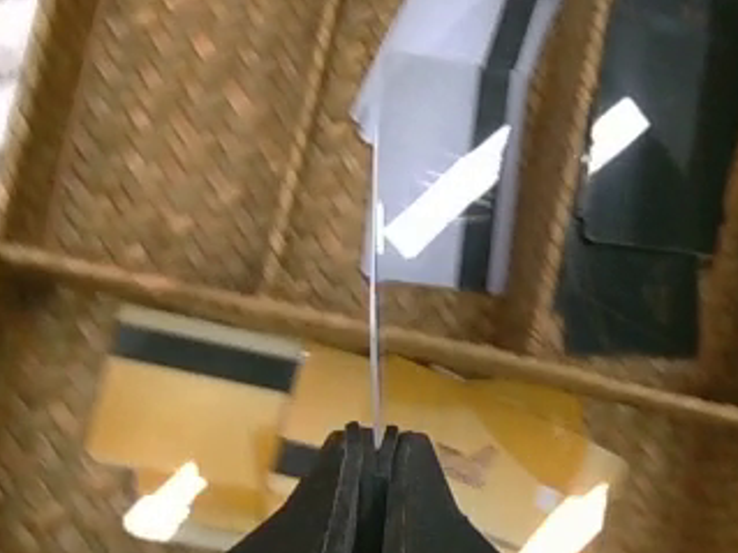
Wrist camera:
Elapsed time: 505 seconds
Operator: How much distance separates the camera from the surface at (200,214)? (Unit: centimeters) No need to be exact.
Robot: 34 cm.
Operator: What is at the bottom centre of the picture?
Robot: It is the dark tip of a gripper.
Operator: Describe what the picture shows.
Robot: A dark gripper points at a woven organizer whose compartments hold yellow, white and dark cards, with bright reflections across them.
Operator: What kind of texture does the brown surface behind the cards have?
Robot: A woven, basket-like texture
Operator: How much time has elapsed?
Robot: 505 seconds have elapsed.
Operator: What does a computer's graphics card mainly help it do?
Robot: Render images and video
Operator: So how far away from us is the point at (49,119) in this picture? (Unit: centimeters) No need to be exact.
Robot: 30 cm.
